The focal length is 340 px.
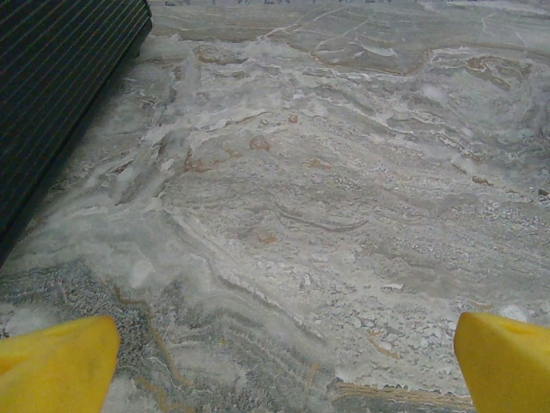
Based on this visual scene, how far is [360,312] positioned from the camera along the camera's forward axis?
0.154 meters

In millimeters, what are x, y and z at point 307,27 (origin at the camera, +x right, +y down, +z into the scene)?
(27, -174, 326)

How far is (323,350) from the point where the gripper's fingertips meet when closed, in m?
0.061

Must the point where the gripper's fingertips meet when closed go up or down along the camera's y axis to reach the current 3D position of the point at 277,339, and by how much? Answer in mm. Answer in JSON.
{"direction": "down", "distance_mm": 23}

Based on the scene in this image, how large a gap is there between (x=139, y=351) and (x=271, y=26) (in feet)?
1.012

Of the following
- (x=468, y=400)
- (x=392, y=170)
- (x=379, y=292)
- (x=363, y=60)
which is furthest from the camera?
(x=363, y=60)

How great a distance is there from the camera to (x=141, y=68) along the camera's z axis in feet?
0.944

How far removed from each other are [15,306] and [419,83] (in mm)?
298

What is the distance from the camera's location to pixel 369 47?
0.300 metres

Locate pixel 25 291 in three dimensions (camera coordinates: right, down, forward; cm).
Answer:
(-12.5, 4.1, 16.4)

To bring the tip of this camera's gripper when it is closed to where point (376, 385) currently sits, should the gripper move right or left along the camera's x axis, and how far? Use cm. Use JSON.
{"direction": "right", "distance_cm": 3.8}

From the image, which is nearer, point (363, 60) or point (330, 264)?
point (330, 264)

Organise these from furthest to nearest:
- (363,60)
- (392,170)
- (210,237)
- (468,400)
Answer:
1. (363,60)
2. (392,170)
3. (210,237)
4. (468,400)

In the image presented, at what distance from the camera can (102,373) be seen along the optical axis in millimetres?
87

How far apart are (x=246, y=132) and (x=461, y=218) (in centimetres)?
14.4

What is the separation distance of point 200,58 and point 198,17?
0.086 m

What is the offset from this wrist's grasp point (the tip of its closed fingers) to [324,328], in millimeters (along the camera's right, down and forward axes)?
(19, 19, 57)

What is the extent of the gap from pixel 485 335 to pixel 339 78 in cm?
23.4

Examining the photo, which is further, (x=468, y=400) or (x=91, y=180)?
(x=91, y=180)

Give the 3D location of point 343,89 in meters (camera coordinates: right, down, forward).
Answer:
(0.050, -0.091, 0.261)

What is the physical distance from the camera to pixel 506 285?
0.160 meters

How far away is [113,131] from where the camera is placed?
23.7cm

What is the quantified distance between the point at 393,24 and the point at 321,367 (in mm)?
322

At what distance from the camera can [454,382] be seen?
13.6 cm

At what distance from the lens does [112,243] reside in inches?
7.10

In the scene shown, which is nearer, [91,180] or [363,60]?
[91,180]

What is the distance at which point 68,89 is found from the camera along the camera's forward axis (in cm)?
20.0
